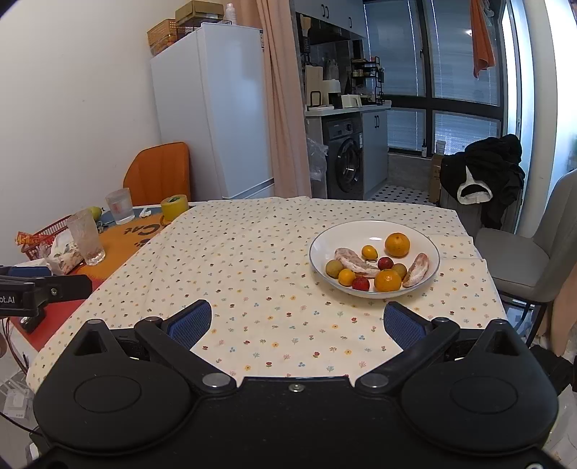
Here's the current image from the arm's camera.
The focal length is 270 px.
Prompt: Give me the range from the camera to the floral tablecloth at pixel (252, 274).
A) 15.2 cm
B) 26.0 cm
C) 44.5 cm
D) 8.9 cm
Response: C) 44.5 cm

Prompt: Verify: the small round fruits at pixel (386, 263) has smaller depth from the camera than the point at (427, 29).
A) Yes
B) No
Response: A) Yes

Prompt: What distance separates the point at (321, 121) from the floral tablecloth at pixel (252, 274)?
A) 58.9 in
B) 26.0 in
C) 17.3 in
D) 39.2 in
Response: A) 58.9 in

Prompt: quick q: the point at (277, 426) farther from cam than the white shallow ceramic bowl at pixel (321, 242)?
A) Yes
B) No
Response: B) No

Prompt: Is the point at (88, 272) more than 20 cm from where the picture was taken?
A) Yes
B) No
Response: A) Yes

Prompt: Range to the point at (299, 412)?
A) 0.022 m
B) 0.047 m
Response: B) 0.047 m

